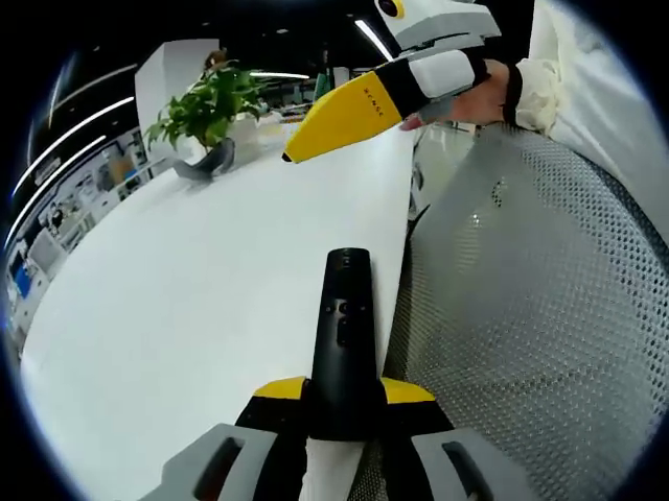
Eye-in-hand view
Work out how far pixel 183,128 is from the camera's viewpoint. 38.1 centimeters
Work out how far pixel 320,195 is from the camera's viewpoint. 31.2 centimeters
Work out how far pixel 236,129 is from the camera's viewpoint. 45.9 centimeters
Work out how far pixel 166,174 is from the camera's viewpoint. 64.5 centimeters
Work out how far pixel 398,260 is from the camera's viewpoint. 20.2 centimeters
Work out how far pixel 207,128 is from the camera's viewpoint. 41.6 centimeters
